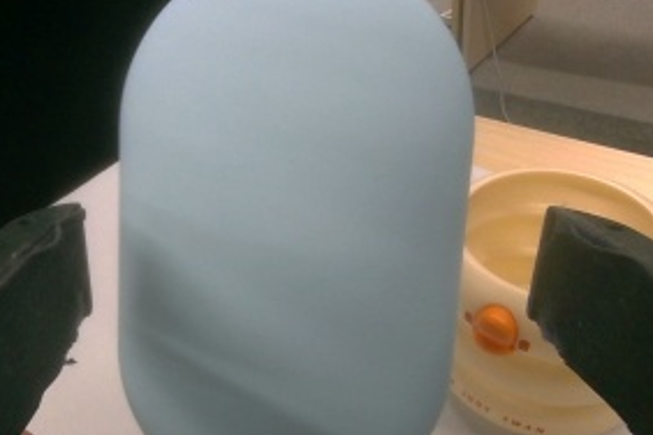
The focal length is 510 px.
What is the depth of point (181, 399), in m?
0.11
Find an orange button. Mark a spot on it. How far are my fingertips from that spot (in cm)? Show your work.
Where the fingertips would meet: pixel (300, 219), depth ~ 11.2 cm
Orange button: pixel (494, 322), depth ~ 19.7 cm
Forward = object depth - fingertip depth = 19.7 - 11.2 = 8.5 cm
Right of the fingertips ~ 8.3 cm
Down from the fingertips ~ 4.6 cm
Straight-line distance = sqrt(forward**2 + right**2 + down**2) = sqrt(8.5**2 + 8.3**2 + 4.6**2) = 12.7 cm
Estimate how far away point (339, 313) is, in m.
0.10
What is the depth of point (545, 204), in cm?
25.7
